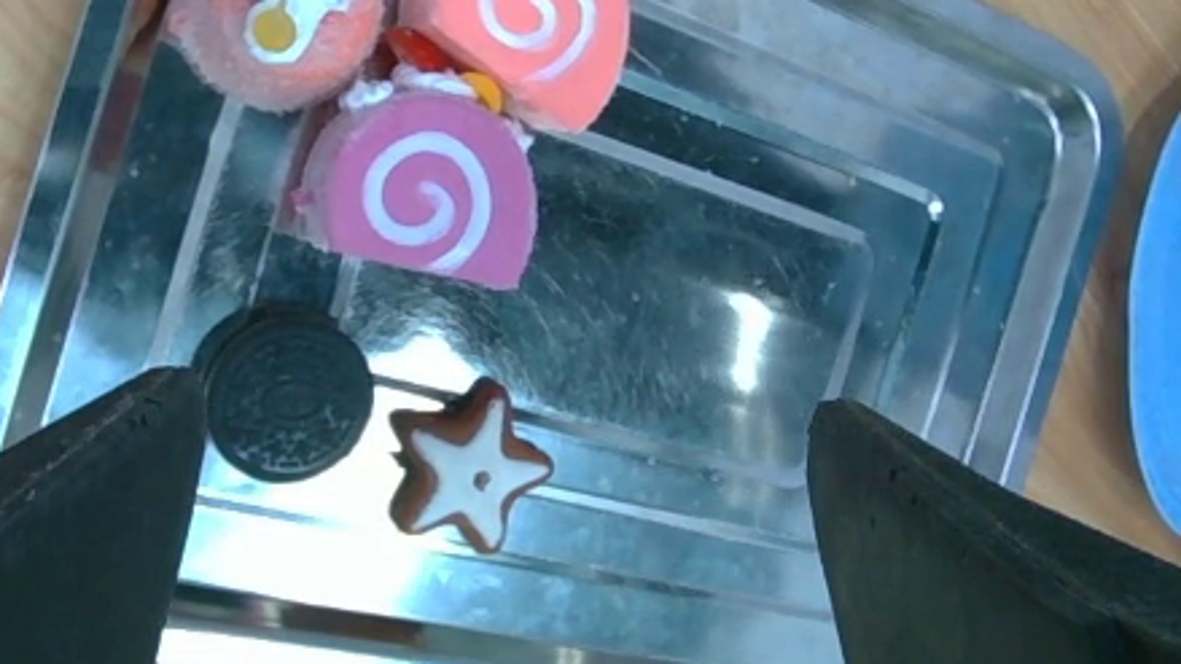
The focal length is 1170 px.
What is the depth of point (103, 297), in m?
0.304
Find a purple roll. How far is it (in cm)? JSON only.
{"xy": [423, 184], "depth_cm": 29.6}
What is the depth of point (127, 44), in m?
0.296
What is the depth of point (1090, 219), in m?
0.418
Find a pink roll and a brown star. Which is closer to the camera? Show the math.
Pink roll: pixel (517, 12), depth ≈ 29.9 cm
Brown star: pixel (469, 463), depth ≈ 33.6 cm
Comparison: 29.9 < 33.6
Answer: pink roll
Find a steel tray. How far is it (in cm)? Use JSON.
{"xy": [961, 146], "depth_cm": 40.5}
